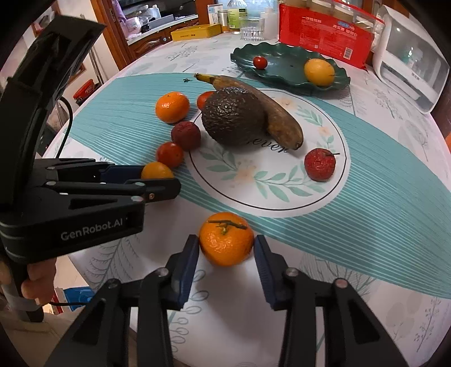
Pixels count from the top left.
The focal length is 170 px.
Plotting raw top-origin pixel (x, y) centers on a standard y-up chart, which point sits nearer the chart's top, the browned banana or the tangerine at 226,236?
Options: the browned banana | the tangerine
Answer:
the tangerine
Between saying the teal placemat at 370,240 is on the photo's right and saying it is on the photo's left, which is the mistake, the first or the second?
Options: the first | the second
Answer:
the second
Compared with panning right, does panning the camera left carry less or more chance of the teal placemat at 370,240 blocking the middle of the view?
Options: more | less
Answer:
less
